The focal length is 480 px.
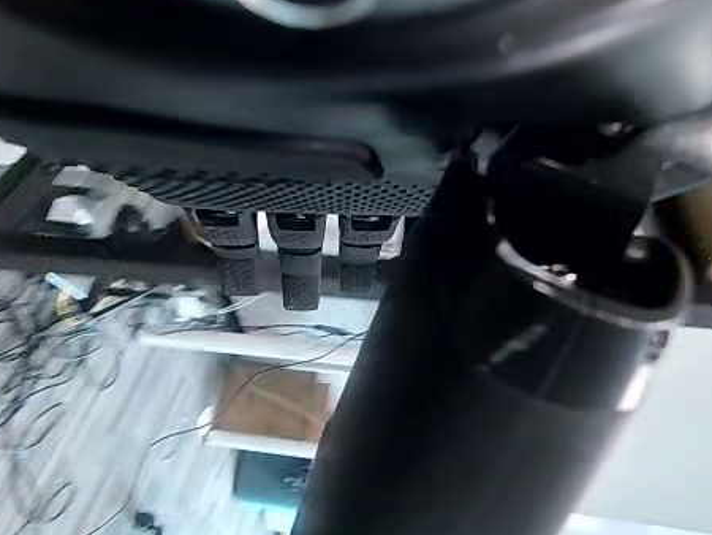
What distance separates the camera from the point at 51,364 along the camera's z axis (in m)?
1.00

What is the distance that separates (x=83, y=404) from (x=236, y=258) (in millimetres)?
1157

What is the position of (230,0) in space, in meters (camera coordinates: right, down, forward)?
(-0.012, -0.025, 0.048)

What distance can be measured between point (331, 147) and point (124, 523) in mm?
1556

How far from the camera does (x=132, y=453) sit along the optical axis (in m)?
1.29

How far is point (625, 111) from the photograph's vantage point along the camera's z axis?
0.06 meters

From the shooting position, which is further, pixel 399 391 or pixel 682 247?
pixel 682 247

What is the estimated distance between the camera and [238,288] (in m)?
0.17

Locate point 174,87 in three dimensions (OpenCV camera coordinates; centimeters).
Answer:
(-2.0, -2.0, 5.4)

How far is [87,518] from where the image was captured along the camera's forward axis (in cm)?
113.5

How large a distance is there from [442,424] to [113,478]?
1.44 metres

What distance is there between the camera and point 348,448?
61 millimetres

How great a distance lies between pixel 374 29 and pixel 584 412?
4.4 cm

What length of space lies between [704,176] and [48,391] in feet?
3.90

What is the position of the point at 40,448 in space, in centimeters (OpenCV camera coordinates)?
(-66.2, 38.1, 97.9)

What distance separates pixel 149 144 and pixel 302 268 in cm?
11.4

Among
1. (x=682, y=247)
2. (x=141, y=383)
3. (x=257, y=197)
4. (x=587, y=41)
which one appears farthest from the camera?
(x=141, y=383)

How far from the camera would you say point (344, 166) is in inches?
2.65

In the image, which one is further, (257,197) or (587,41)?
(257,197)

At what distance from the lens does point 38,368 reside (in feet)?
3.16

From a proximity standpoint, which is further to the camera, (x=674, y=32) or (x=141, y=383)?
(x=141, y=383)

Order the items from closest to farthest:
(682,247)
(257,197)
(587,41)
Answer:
(587,41), (257,197), (682,247)

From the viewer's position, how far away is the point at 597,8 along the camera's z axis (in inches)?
1.83
